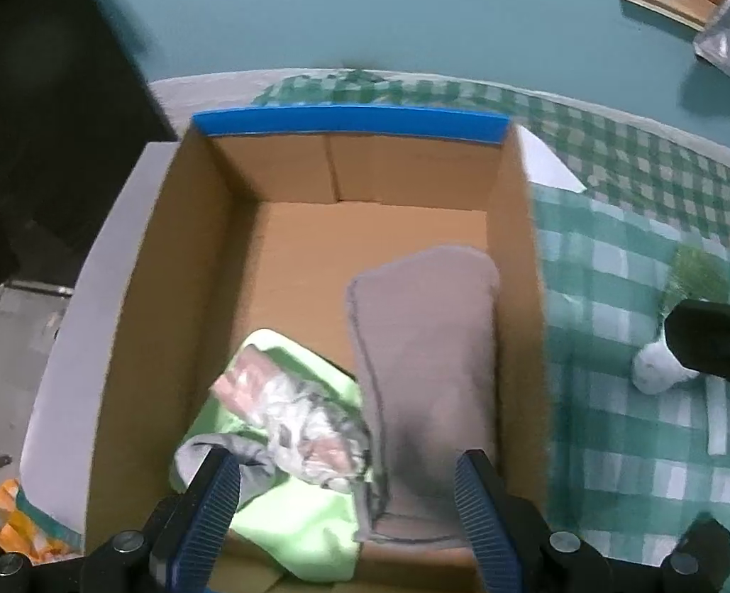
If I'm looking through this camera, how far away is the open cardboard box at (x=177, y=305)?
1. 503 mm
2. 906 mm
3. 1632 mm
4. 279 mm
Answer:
4
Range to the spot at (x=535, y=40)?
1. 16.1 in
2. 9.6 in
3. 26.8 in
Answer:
3
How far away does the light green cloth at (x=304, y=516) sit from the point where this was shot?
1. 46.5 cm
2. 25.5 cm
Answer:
2
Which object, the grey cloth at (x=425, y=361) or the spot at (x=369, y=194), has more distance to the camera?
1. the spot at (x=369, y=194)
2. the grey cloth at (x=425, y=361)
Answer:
1
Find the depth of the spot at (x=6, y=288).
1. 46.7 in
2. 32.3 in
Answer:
1
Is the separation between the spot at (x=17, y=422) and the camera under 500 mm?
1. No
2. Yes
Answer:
1
